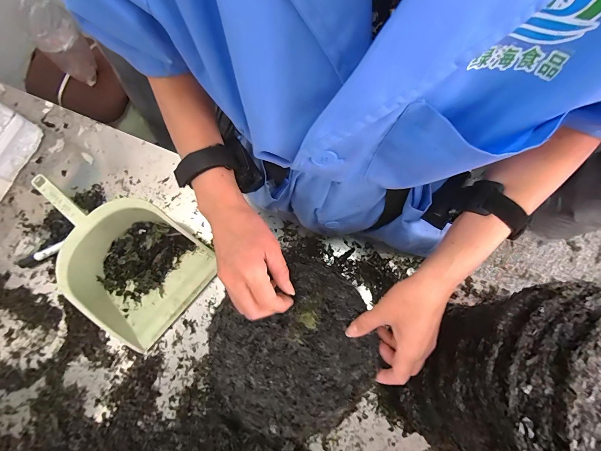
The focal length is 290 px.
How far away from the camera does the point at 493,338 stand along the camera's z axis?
278 millimetres

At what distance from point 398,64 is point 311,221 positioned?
0.901 ft

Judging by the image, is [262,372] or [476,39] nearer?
[476,39]

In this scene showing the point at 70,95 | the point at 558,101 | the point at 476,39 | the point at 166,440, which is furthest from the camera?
the point at 70,95

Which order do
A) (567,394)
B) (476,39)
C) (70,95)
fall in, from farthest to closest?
(70,95) → (567,394) → (476,39)

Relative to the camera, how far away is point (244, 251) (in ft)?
0.93

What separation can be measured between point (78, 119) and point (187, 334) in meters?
0.55

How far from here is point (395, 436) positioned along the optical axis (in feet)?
1.66

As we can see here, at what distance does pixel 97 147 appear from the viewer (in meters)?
0.65

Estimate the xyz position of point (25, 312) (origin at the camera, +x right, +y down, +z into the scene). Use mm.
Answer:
(-531, 169, 559)

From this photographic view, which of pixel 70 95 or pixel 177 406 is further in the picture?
pixel 70 95

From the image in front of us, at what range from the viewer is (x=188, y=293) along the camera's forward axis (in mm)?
549

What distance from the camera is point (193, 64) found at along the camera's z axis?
0.23 meters

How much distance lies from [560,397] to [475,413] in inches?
4.00

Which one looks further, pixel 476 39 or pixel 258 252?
pixel 258 252

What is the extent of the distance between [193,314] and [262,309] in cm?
31.2

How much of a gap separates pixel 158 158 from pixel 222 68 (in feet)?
1.63

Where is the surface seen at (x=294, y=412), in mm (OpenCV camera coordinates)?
(-7, 217, 334)

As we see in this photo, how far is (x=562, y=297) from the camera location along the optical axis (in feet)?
0.88

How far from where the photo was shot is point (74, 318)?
0.55m

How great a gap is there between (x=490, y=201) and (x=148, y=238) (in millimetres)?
566

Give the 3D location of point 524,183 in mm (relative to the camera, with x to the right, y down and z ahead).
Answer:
(213, -40, 275)

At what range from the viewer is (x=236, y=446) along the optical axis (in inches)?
19.05
